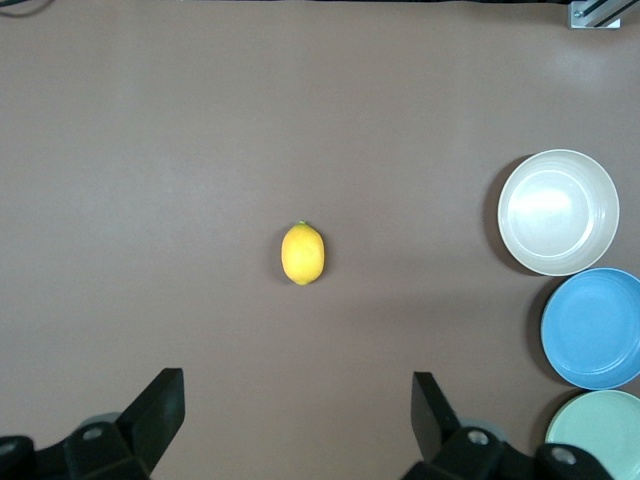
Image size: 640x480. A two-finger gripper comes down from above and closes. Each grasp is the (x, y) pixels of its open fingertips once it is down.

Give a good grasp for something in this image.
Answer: [[275, 253], [330, 253]]

